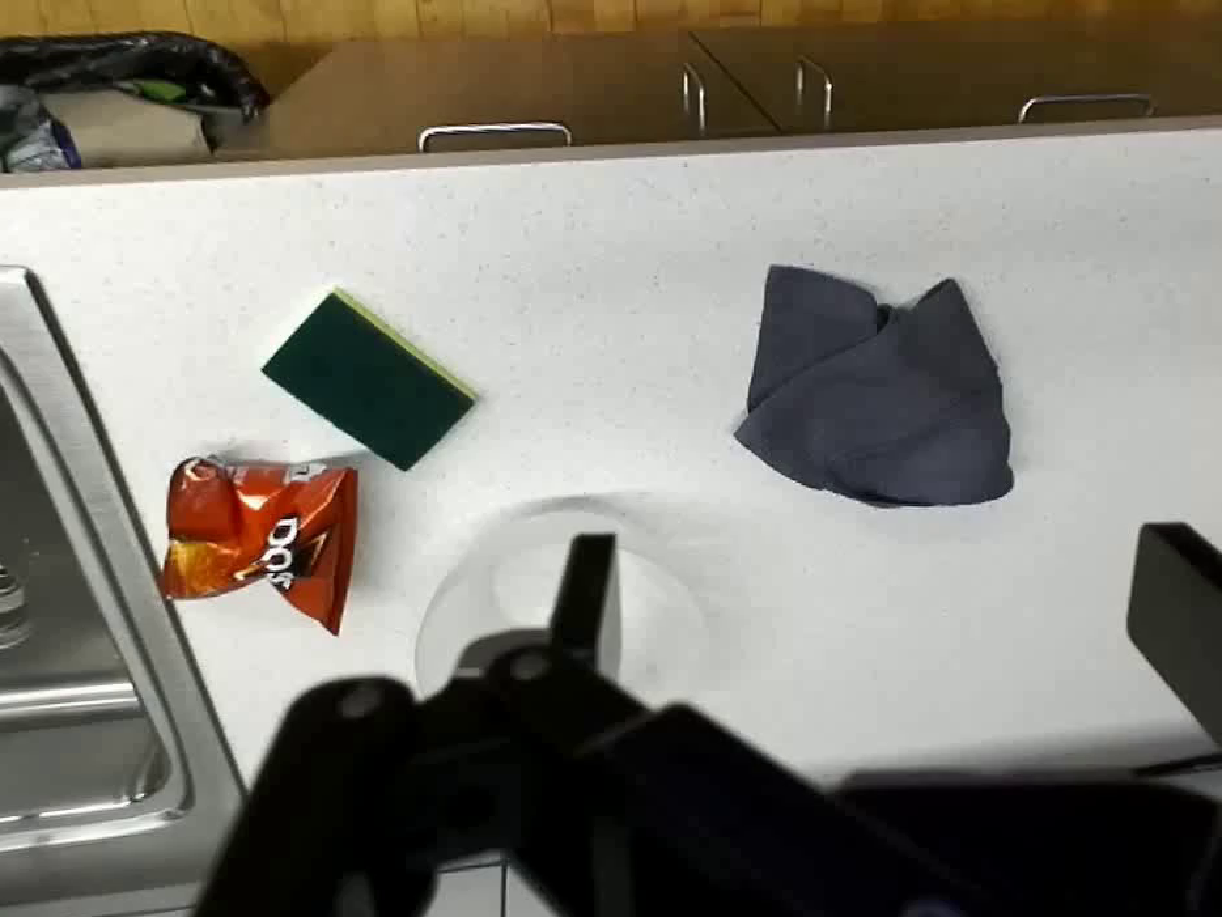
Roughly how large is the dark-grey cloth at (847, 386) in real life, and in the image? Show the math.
Real size ≈ 16.8 cm
Endpoints: (752, 378), (1001, 399)
Size in the image = √((1001 − 752)² + (399 − 378)²) = 250 px
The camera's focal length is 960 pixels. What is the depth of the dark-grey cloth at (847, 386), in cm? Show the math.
Distance = focal length × real size ÷ size in the image = 960 × 16.8 ÷ 250 = 64.5 cm
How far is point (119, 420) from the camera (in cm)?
60.4
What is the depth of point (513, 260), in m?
0.58
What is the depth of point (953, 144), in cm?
58.4
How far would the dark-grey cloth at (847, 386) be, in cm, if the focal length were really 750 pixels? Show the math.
Distance = focal length × real size ÷ size in the image = 750 × 16.8 ÷ 250 = 50.4 cm
